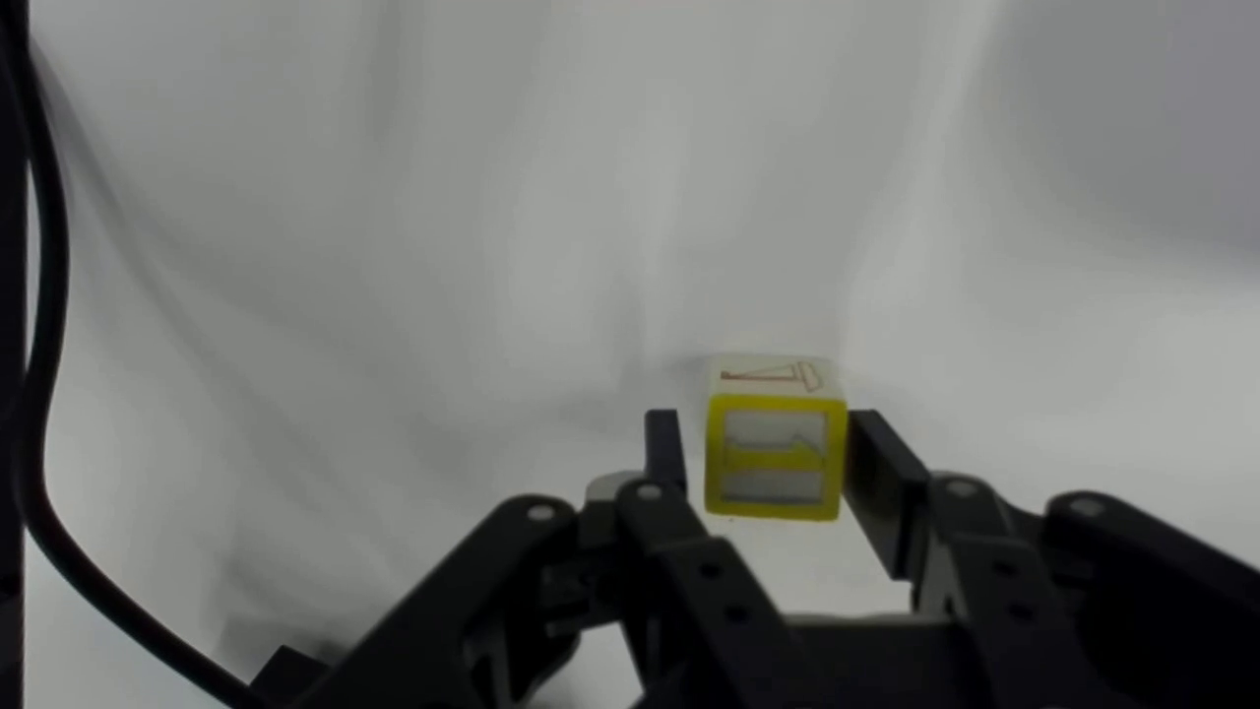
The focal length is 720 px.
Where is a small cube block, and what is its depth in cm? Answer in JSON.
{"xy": [776, 458], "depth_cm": 15.8}
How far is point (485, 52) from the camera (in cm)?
17.0
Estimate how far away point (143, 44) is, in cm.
17.9
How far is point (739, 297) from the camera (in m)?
0.180
